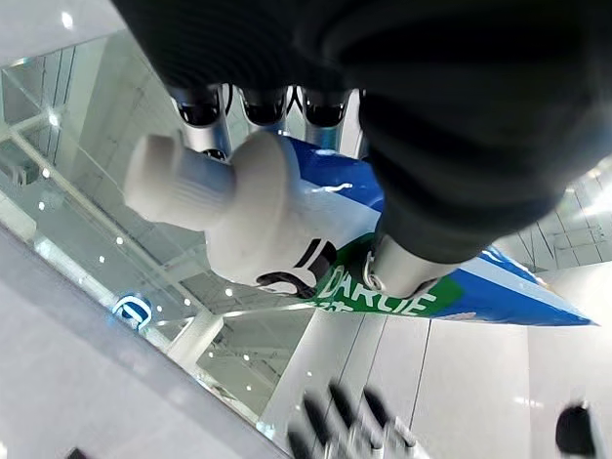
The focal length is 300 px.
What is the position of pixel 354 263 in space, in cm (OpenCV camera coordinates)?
(1.8, 1.3, 11.4)

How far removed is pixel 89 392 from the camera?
13.45 inches

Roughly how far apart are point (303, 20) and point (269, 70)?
19 millimetres

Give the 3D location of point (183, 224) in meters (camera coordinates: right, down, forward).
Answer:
(-0.035, -0.001, 0.086)

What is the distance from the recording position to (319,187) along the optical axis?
103mm

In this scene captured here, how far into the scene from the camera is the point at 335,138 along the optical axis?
0.150m

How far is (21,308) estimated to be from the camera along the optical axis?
328 millimetres

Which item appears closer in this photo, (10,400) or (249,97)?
(249,97)

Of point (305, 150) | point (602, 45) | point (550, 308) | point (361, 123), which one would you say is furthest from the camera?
point (550, 308)

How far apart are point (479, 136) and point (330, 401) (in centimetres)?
20.6

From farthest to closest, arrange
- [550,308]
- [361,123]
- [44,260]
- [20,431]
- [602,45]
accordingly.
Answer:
[44,260] > [20,431] > [550,308] > [361,123] > [602,45]

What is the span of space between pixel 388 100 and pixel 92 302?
0.438 m

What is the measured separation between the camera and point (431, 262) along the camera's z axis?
0.088 meters

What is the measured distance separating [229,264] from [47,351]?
14.57 inches

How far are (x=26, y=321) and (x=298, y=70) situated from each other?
1.380ft

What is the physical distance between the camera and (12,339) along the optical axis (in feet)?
1.027

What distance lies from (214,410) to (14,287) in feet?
0.954

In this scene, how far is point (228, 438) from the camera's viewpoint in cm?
42.8

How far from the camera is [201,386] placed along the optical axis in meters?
0.425

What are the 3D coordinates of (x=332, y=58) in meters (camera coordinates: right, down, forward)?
(0.005, -0.030, 0.056)

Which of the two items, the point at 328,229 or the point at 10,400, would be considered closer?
the point at 328,229

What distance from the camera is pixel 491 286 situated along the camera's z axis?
0.153 metres

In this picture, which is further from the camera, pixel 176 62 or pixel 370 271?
pixel 370 271
